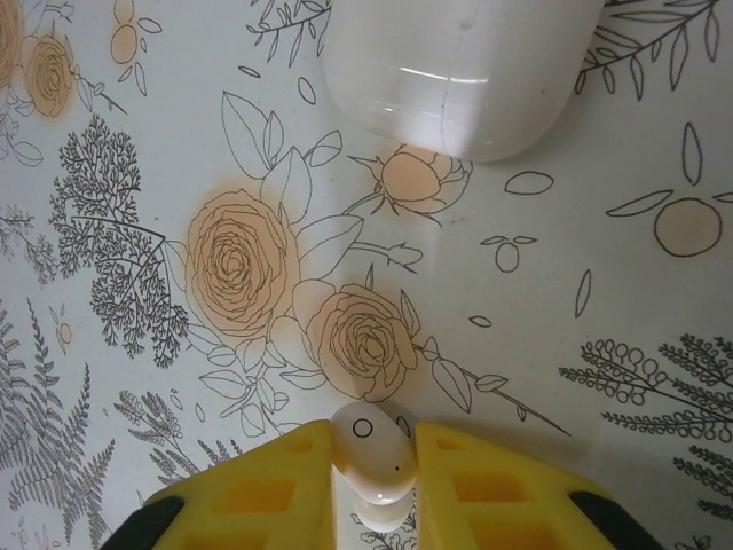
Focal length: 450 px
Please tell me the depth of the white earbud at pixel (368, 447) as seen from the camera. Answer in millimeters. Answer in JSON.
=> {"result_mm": 90}
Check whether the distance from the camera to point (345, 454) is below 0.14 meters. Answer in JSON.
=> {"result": true}
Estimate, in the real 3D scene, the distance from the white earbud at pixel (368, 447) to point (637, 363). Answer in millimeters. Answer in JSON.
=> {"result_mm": 52}
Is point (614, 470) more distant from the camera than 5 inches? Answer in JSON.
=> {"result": false}
